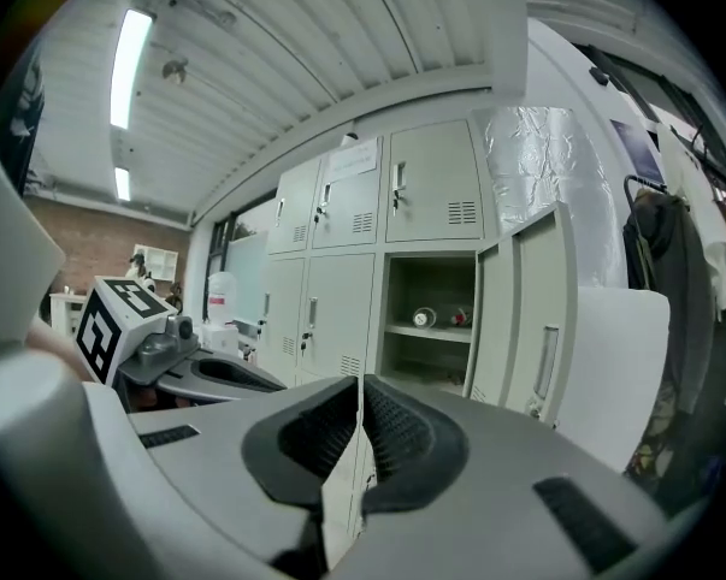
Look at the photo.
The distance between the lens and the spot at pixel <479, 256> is 38.4 centimetres.
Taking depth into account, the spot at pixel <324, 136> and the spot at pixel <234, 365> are 193.5 centimetres apart.
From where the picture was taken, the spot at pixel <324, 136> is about 136.2 centimetres away.
